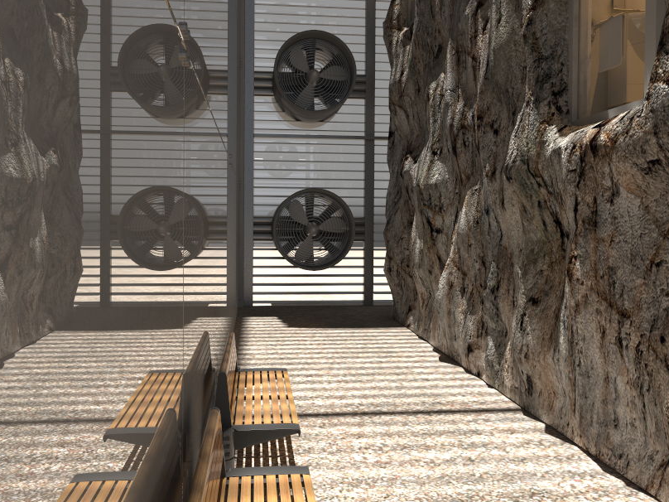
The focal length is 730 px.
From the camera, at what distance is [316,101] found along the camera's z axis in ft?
51.2

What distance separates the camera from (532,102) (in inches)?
254

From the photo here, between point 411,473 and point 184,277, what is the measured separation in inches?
105

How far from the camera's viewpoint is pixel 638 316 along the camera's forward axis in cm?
482

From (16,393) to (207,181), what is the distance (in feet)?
12.9

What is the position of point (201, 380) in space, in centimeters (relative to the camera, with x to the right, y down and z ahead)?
(-80, 78, 443)

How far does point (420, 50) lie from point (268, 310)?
6219 millimetres

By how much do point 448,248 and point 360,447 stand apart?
4539 millimetres

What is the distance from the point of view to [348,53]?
14.2 m

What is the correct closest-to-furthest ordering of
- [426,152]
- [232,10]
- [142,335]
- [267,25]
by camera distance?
[142,335] < [232,10] < [426,152] < [267,25]

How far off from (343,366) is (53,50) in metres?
8.08

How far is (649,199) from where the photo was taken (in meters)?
4.82

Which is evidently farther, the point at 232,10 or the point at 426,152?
the point at 426,152

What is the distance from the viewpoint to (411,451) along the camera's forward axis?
5659 mm

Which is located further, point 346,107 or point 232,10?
point 346,107

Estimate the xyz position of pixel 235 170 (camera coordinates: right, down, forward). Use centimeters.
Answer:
(-157, -128, 1165)

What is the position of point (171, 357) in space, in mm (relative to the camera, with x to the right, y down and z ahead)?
(-622, 406, 2828)

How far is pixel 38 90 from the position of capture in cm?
107

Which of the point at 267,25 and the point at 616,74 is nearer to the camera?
the point at 616,74

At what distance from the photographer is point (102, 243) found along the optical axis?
153 centimetres

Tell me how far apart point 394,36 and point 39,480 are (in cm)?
1266

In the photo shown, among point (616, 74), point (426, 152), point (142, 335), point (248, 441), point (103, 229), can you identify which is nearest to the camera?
point (103, 229)

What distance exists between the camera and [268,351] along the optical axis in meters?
10.1
